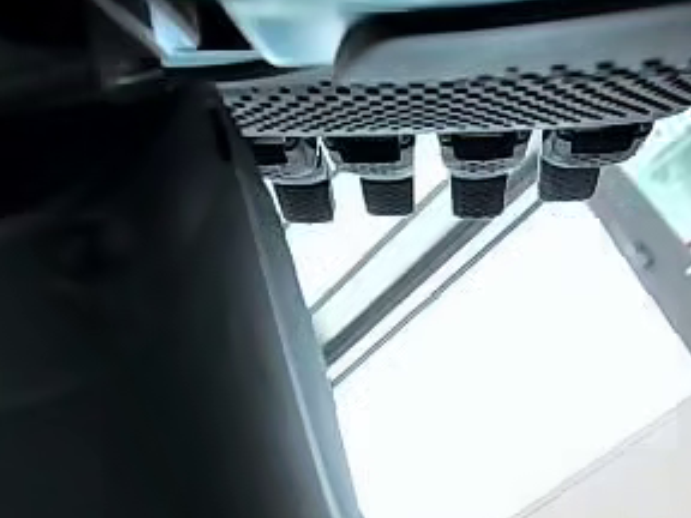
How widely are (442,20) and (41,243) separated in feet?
0.11

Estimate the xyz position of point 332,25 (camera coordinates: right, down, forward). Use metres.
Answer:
(-0.001, -0.018, 0.060)

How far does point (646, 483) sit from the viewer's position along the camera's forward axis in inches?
36.90

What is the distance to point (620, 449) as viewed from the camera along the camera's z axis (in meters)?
1.00

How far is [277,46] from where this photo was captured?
0.07m

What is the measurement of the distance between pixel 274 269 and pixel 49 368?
20 mm

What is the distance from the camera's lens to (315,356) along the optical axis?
7.7cm

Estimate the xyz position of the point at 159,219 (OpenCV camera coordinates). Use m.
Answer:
(-0.012, -0.002, 0.051)

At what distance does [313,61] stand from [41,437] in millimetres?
39

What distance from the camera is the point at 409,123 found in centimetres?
9.2

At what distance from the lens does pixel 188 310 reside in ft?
0.17

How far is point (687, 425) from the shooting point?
0.94 meters

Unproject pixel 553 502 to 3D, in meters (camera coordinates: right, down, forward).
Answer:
(0.314, 0.371, 1.055)

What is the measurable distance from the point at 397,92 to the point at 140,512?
4.9cm

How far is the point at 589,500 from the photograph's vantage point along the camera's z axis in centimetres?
99.6

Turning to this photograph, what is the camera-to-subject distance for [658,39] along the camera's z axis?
0.06 meters

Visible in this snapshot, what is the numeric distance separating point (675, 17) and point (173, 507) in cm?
5.3
